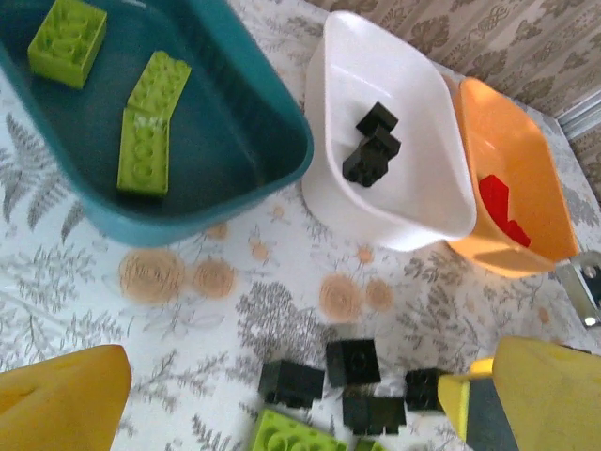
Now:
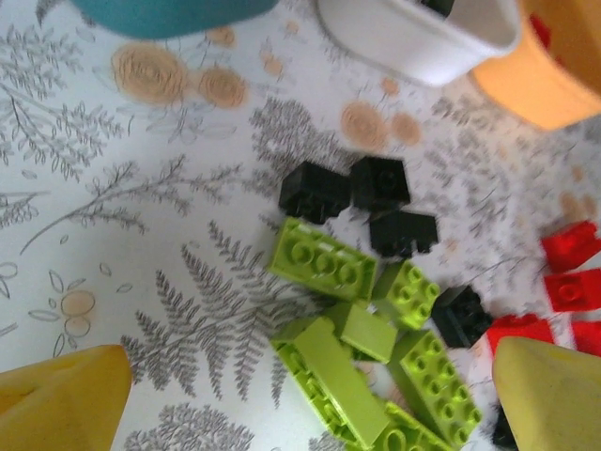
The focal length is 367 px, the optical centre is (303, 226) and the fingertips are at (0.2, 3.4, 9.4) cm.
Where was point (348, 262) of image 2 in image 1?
[321, 448]
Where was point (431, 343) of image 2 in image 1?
out of view
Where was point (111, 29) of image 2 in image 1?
[120, 240]
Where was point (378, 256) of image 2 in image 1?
[350, 433]
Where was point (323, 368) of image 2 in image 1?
out of view
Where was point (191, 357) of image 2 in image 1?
out of view
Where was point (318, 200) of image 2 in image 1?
[293, 396]
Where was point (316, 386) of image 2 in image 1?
out of view
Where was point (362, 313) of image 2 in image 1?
out of view
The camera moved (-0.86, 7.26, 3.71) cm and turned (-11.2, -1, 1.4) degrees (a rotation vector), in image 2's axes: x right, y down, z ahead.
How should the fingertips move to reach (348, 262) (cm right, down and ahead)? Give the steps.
Match in image 1: (321, 448)
Lens distortion: small
With the camera's turn undone = (321, 448) rotated by (11.2, 1, -1.4) degrees = (330, 359)
Disparity in y = 359 - 262 = 97 px
Pixels from centre = 359 - 226 = 133 px
Depth = (focal length · move down - pixels from centre · move ahead) / disparity = (367 · 7.26 - 133 · 3.71) / 97 = (2664.42 - 493.43) / 97 = 2170.99 / 97 = 22.4 cm
Right of the camera = (x - centre x) · depth / focal length = (348 - 303) · 22.4 / 367 = 2.7 cm
Down from the camera = (y - centre y) · depth / focal length = (262 - 226) · 22.4 / 367 = 2.2 cm
Offset = (right, down, depth) - fingertips = (2.7, 2.2, 22.4) - (0.2, 3.4, 9.4) = (2.5, -1.2, 13.0) cm
Would closing now pinch that exact spot? no
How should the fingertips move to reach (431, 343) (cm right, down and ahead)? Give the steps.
Match in image 1: out of view, so can't triangulate
Depth ≈ 21.6 cm
Right of the camera = (x - centre x) · depth / focal length = (431 - 303) · 21.6 / 367 = 7.5 cm
Down from the camera = (y - centre y) · depth / focal length = (343 - 226) · 21.6 / 367 = 6.9 cm
Offset = (right, down, depth) - fingertips = (7.5, 6.9, 21.6) - (0.2, 3.4, 9.4) = (7.3, 3.5, 12.2) cm
Would closing now pinch that exact spot? no
